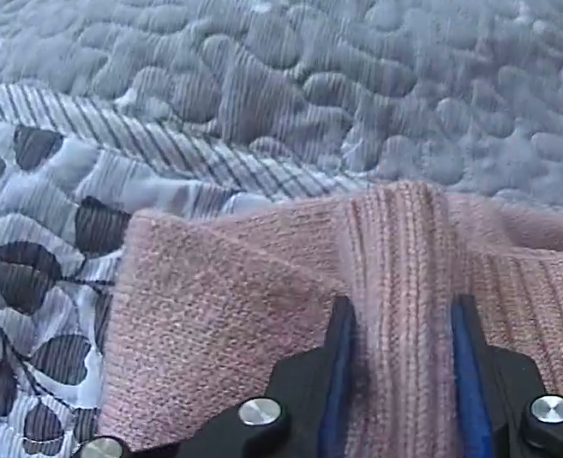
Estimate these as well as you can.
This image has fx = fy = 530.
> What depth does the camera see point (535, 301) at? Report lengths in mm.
Roughly 151 millimetres from the viewpoint.
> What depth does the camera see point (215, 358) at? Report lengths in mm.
Roughly 137 millimetres from the viewpoint.
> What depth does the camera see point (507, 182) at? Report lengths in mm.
Roughly 200 millimetres from the viewpoint.
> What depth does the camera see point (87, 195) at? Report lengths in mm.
Roughly 174 millimetres from the viewpoint.
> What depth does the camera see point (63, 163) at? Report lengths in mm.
Roughly 176 millimetres from the viewpoint.
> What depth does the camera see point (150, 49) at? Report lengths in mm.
Roughly 199 millimetres from the viewpoint.
